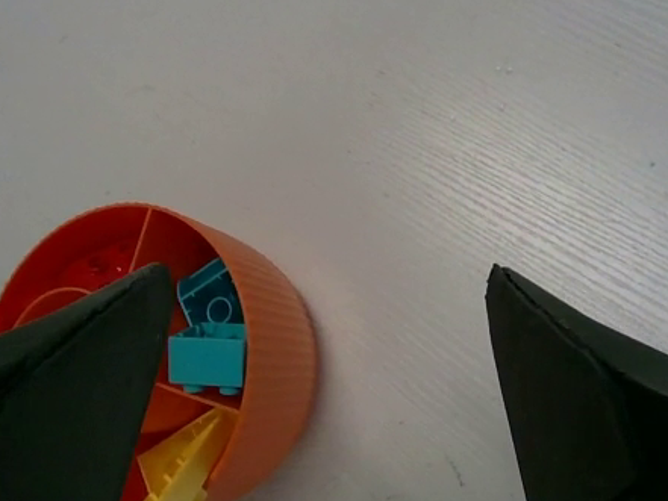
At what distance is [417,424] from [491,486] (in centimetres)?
4.5

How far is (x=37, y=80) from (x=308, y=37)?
0.229 meters

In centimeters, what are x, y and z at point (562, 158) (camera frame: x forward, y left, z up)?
(30.4, -12.0, 4.8)

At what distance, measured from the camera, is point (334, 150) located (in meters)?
0.353

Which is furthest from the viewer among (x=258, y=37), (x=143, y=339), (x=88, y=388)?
(x=258, y=37)

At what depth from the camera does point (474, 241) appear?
1.025ft

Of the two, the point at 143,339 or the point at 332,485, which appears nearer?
the point at 143,339

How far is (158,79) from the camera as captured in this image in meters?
0.413

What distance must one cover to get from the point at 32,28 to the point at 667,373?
0.523 meters

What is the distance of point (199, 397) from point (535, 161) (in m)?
0.203

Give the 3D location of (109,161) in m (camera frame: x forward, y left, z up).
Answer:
(0.414, 0.156, 0.062)

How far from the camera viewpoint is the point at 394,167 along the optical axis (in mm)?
337

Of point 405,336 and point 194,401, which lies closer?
point 194,401

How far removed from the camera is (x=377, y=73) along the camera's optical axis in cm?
35.2

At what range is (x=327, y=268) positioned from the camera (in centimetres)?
34.0

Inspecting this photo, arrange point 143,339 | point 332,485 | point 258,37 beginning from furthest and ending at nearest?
point 258,37
point 332,485
point 143,339

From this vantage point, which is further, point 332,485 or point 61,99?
point 61,99

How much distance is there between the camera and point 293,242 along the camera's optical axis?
35.1cm

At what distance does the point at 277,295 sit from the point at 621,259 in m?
0.168

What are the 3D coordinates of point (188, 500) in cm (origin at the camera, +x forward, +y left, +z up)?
(21.8, 5.2, -8.9)

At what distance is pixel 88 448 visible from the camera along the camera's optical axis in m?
0.108

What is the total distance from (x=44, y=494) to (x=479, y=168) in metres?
0.270

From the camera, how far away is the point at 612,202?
291 mm
